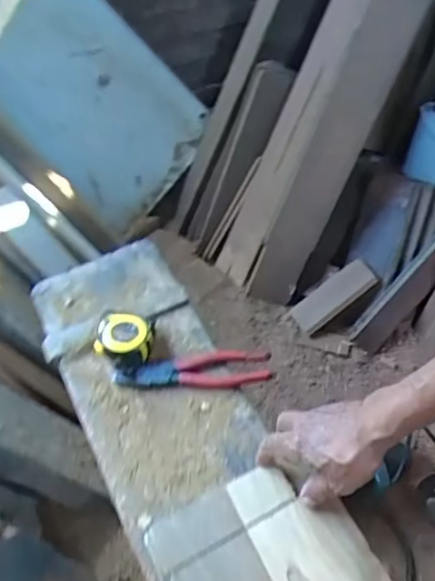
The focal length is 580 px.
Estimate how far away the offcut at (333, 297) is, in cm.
145.6
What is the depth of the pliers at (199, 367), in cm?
73.7
